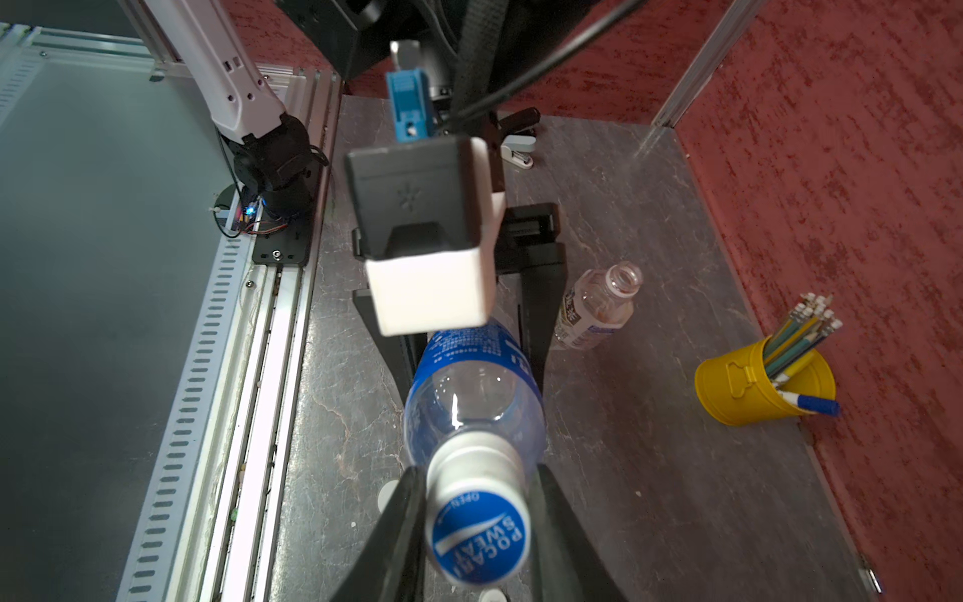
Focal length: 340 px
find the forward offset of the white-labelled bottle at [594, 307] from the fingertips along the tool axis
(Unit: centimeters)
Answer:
22.8 centimeters.
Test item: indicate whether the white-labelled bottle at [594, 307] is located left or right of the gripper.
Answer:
Right.
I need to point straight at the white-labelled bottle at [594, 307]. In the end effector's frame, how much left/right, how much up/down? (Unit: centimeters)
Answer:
Right 11.3 centimeters; down 6.9 centimeters.
